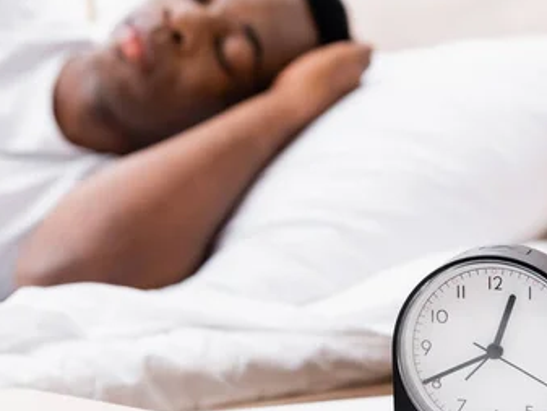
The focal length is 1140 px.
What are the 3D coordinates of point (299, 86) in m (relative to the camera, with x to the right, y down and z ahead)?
(0.03, -0.15, 1.42)

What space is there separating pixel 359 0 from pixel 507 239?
0.64m

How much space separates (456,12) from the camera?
157 cm

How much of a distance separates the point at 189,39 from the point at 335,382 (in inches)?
26.8

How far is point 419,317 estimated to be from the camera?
588 millimetres

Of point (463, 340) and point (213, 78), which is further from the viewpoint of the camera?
point (213, 78)

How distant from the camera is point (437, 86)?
134 cm

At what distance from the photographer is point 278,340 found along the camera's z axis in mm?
883

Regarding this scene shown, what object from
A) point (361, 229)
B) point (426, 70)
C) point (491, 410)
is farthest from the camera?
point (426, 70)

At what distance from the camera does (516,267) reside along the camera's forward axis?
568 millimetres

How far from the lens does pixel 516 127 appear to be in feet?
4.15

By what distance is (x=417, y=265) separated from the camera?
104 cm

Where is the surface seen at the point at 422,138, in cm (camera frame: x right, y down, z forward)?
(17, -7, 127)

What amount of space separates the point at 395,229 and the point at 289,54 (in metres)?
0.40

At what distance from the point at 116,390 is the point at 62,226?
1.60 feet

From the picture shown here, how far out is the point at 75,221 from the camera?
1268 mm

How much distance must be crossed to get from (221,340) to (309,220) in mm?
348

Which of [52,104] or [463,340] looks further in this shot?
[52,104]

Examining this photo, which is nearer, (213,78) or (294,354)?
(294,354)

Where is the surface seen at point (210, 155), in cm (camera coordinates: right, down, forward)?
(-7, -6, 133)

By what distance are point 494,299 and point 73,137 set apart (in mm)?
999

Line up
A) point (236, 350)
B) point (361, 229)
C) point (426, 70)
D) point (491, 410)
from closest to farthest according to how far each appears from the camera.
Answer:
point (491, 410) → point (236, 350) → point (361, 229) → point (426, 70)

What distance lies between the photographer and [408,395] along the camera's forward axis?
58 cm
